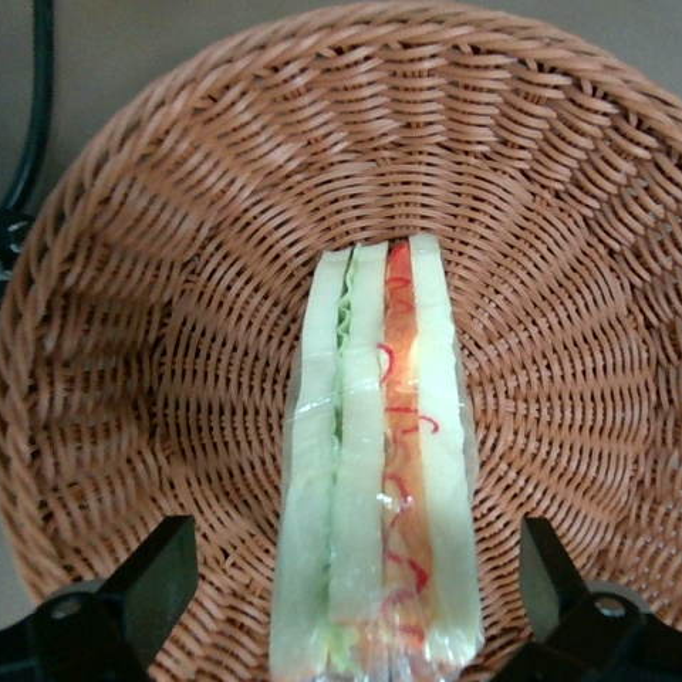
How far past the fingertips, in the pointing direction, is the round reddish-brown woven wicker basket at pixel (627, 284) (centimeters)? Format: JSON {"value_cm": 9}
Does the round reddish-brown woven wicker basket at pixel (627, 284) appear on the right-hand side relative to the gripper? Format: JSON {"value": true}
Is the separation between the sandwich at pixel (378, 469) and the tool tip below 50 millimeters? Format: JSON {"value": true}
